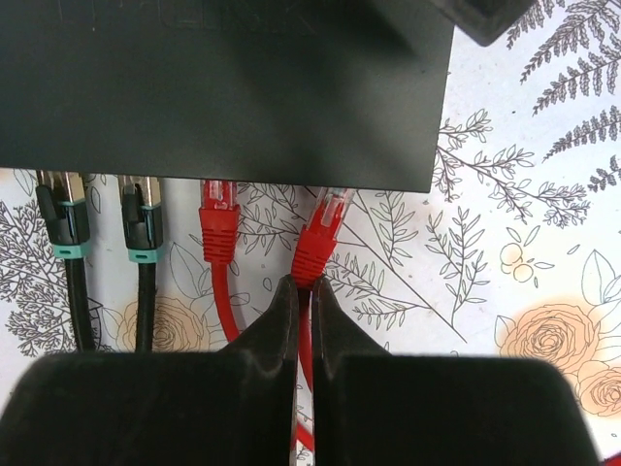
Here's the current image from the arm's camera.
Prompt: Which of these is closer to the viewer: the surface at column 133, row 134 or the surface at column 536, row 283? Use a full sentence.
Response: In the comparison between the surface at column 133, row 134 and the surface at column 536, row 283, the closer to the camera is the surface at column 133, row 134.

Prompt: Is the surface at column 550, row 179 nearer the camera than the surface at column 113, row 17 is?
Response: No.

Prompt: Depth estimate for the surface at column 80, row 284, please. Use a full sentence.
Response: The camera sees the surface at column 80, row 284 at a depth of 15.3 cm.

Prompt: is the surface at column 475, row 229 closer than 30 cm to the camera
Response: Yes.

Prompt: The surface at column 313, row 276 is how far from the surface at column 133, row 134? Use a full sentence.
Response: Going straight from the surface at column 133, row 134 to the surface at column 313, row 276 covers 7.6 cm.

Prompt: Give me the depth of the surface at column 313, row 276. Use a full sentence.
Response: From the lens, the surface at column 313, row 276 is about 14.0 cm away.

Prompt: In the actual world, the surface at column 80, row 284 is how far from the surface at column 475, row 229? Use a full sentence.
Response: distance from the surface at column 80, row 284 to the surface at column 475, row 229 is roughly 16.1 cm

